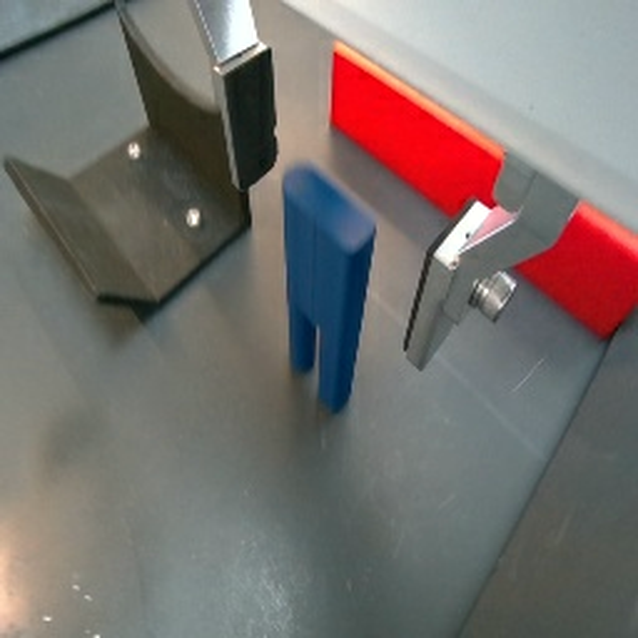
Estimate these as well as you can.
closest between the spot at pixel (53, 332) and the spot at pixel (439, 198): The spot at pixel (53, 332)
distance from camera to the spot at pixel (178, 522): 18.9 cm
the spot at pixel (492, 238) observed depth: 9.4 cm
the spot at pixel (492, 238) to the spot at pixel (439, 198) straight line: 19.4 cm
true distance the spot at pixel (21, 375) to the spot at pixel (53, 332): 2.4 cm
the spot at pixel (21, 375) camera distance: 22.3 cm
